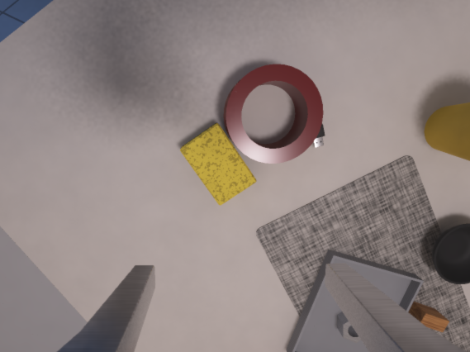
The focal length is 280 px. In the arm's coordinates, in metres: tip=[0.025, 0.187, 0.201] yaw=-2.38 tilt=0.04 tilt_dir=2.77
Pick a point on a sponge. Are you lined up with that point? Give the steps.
Sponge: pixel (218, 164)
Where the gripper would land: (216, 158)
Offset right in the image ≈ 0.002 m
Offset up in the image ≈ -0.006 m
Image right, in the arm's axes = (cos(yaw), sin(yaw)) = (cos(-2.38), sin(-2.38)) = (-0.724, -0.690)
Image up, in the arm's axes = (-sin(yaw), cos(yaw)) = (0.690, -0.724)
Move = offset right · image right + offset up · image up = 0.002 · (-0.724, -0.690) + (-0.006) · (0.690, -0.724) = (-0.006, 0.003) m
Goal = tip + move = (0.025, 0.187) + (-0.006, 0.003) = (0.019, 0.190) m
Length of the move = √((-0.006)² + 0.003²) = 0.007 m
Lined up (within 0.02 m)? 0.007 < 0.02, so yes
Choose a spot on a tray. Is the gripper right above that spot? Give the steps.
Tray: pixel (322, 312)
Where the gripper would land: (216, 158)
Offset right in the image ≈ 0.159 m
Offset up in the image ≈ -0.240 m
Image right, in the arm's axes = (cos(yaw), sin(yaw)) = (cos(-2.38), sin(-2.38)) = (-0.724, -0.690)
Image up, in the arm's axes = (-sin(yaw), cos(yaw)) = (0.690, -0.724)
Move = offset right · image right + offset up · image up = 0.159 · (-0.724, -0.690) + (-0.240) · (0.690, -0.724) = (-0.281, 0.064) m
Goal = tip + move = (0.025, 0.187) + (-0.281, 0.064) = (-0.256, 0.251) m
Length of the move = √((-0.281)² + 0.064²) = 0.288 m
Lined up (within 0.02 m)? 0.288 ≥ 0.02, so no
